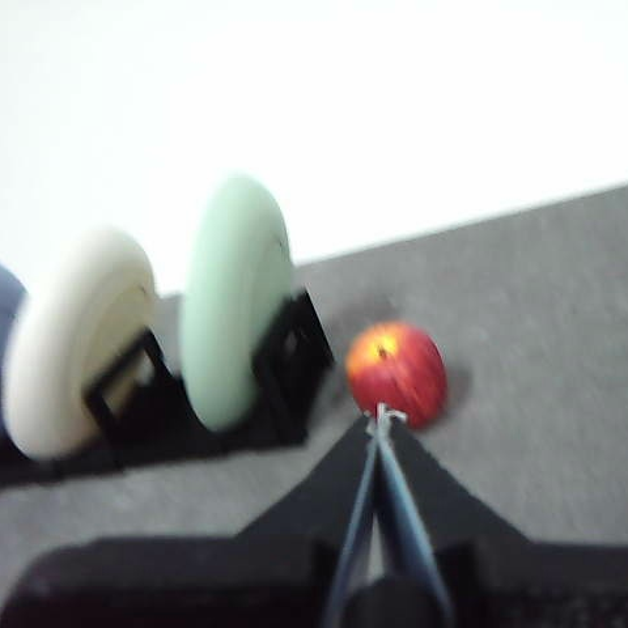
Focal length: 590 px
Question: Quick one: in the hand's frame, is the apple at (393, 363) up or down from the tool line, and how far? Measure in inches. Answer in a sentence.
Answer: The TCP, moving up or down in the gripper frame to center on the apple at (393, 363), needs to go 4.2 in down.

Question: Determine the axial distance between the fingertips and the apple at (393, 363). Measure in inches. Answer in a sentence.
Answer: The forward distance from the fingertips along the gripper's pointing direction to the apple at (393, 363) is 9.8 in.

